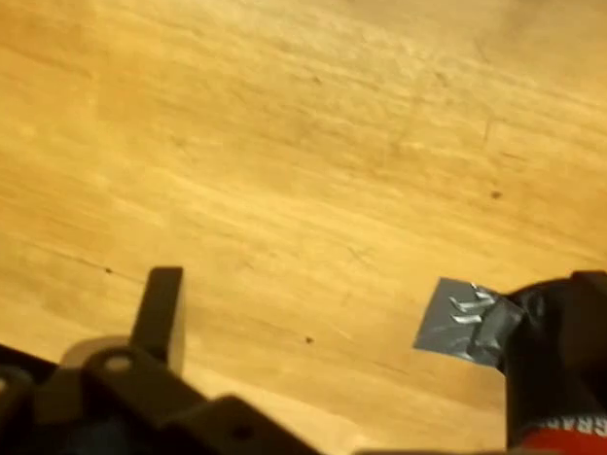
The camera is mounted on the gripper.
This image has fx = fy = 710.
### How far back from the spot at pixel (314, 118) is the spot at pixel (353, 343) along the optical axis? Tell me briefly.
It's 12.8 cm farther away.

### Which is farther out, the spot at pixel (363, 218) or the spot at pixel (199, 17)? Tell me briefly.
The more distant is the spot at pixel (363, 218).

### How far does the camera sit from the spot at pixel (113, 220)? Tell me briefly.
Its depth is about 40.9 cm.

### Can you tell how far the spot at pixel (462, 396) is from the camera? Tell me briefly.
Roughly 46.8 cm from the viewpoint.

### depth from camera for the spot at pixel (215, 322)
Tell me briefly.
It's about 46.3 cm away.

